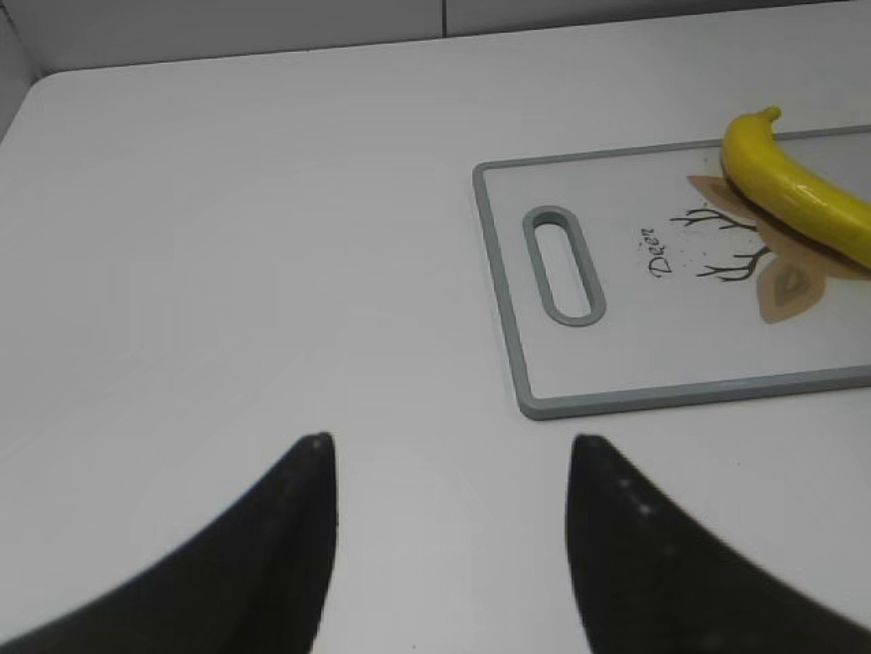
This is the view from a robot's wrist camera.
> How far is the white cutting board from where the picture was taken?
16.7 inches.
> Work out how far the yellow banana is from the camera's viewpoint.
16.9 inches.
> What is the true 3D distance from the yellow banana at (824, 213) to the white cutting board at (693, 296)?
3.9 inches.
